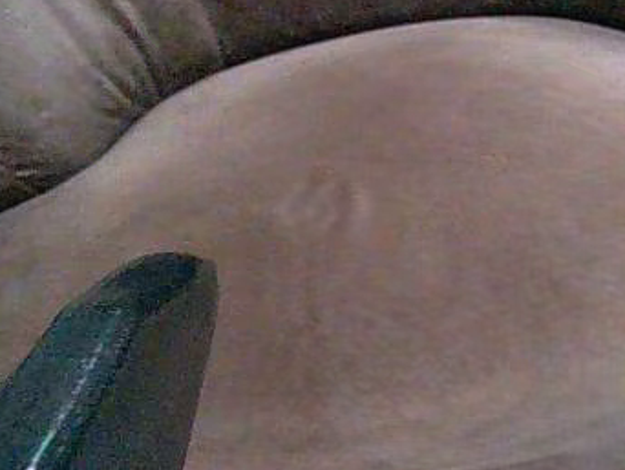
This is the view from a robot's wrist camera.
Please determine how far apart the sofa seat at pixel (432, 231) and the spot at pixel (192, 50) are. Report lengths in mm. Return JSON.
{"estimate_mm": 387}
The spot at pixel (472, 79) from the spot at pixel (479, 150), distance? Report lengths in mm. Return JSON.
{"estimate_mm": 119}
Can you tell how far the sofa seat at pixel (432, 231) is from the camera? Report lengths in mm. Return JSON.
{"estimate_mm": 463}
